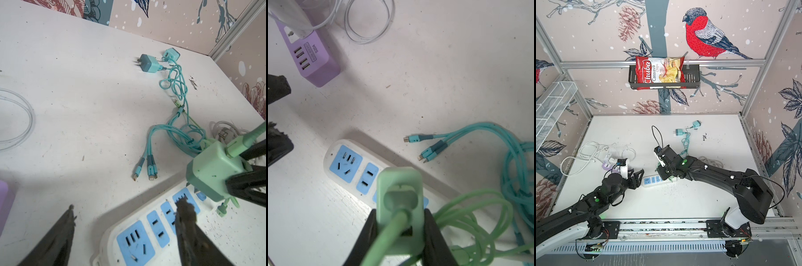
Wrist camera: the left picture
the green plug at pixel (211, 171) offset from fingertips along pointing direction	5 centimeters
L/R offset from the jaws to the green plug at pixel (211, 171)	8 centimeters to the right
